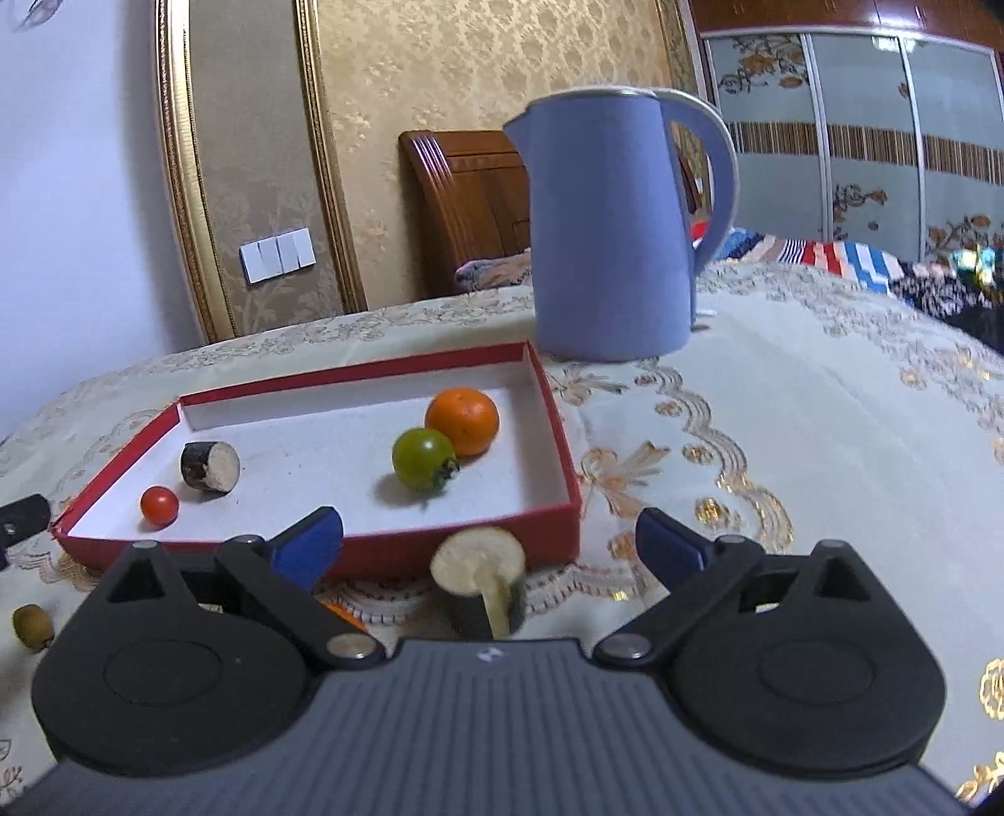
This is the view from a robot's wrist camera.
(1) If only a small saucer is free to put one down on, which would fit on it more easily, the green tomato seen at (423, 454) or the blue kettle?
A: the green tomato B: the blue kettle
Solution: A
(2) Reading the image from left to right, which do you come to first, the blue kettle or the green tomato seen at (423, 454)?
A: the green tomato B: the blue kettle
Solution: A
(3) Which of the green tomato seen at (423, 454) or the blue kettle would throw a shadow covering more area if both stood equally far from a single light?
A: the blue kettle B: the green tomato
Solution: A
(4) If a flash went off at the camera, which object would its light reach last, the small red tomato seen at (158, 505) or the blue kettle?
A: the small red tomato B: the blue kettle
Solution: B
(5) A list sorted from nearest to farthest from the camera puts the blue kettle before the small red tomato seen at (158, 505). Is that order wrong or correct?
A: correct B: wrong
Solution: B
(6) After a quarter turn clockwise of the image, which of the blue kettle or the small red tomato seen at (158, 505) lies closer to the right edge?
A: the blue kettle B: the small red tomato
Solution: A
